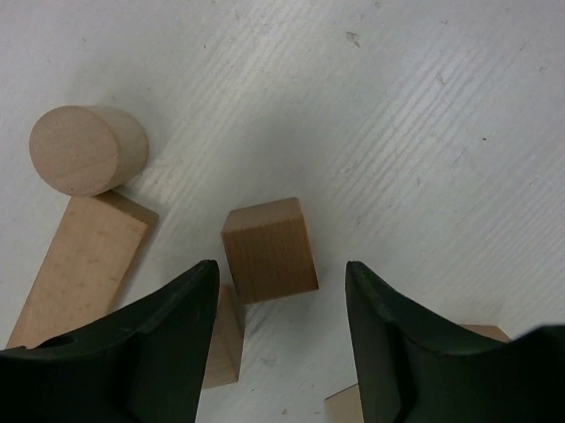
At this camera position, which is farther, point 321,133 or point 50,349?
point 321,133

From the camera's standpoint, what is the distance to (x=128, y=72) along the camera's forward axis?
16.0cm

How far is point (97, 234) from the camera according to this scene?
0.16 meters

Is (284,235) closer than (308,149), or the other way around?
(284,235)

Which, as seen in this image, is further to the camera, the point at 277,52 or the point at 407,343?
the point at 277,52

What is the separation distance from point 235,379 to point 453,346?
0.12m

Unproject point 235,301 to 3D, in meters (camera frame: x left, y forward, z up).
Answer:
(0.022, 0.182, -0.042)

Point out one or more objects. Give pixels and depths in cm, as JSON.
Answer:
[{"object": "wooden cylinder", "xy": [85, 149], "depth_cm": 13.4}, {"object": "long flat bar", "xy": [80, 269], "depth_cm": 16.0}, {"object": "brown wooden block", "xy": [269, 251], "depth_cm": 13.9}]

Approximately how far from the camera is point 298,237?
0.452 feet

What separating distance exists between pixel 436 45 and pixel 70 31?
0.15 metres

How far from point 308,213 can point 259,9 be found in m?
0.09

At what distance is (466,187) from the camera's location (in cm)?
17.4

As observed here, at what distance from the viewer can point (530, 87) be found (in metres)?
0.17

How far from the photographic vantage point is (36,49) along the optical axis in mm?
157

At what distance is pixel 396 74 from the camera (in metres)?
0.16

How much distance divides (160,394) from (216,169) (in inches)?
3.93

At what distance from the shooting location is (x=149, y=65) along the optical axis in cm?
15.9

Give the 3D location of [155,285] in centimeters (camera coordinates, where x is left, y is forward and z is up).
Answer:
(5.8, 17.9, -3.4)
